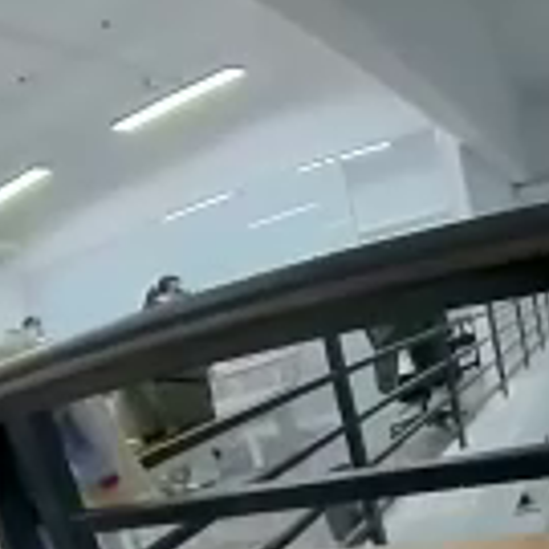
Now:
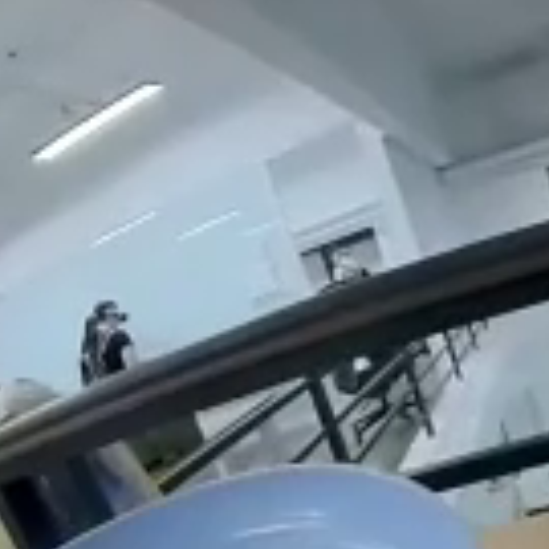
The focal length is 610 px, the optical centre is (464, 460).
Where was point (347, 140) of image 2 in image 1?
[425, 146]
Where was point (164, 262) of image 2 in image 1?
[234, 245]
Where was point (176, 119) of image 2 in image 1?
[258, 106]
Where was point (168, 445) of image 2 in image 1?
[173, 418]
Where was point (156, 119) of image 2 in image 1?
[238, 104]
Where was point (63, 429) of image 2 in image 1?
[29, 381]
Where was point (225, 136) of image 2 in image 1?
[304, 128]
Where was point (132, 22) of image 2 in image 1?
[222, 5]
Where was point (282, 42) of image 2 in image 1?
[358, 36]
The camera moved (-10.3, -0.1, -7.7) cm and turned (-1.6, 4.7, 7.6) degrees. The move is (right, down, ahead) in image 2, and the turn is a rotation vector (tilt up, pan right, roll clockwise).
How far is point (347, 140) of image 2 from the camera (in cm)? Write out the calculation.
In image 1: (425, 146)
Lens distortion: too large to triangulate
Estimated depth ≈ 454.6 cm
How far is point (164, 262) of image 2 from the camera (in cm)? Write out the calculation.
In image 1: (234, 245)
Lens distortion: too large to triangulate
Estimated depth ≈ 489.4 cm
